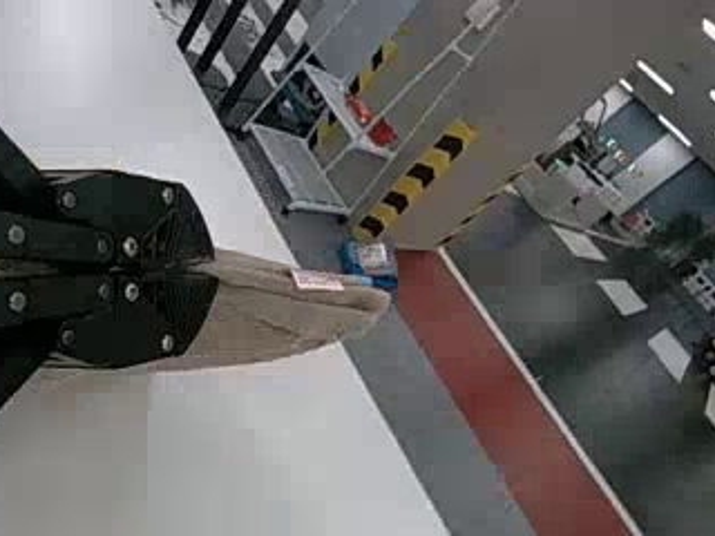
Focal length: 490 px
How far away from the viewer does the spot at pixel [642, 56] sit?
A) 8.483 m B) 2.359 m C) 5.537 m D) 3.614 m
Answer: B
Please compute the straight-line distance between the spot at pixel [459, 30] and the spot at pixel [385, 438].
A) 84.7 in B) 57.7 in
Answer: A
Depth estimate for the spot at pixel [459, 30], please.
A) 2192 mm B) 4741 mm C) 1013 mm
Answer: A
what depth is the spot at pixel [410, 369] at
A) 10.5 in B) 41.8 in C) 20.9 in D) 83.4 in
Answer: D
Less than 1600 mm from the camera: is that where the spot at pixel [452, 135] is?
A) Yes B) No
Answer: B
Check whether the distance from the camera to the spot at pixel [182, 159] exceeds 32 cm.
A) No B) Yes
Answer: B
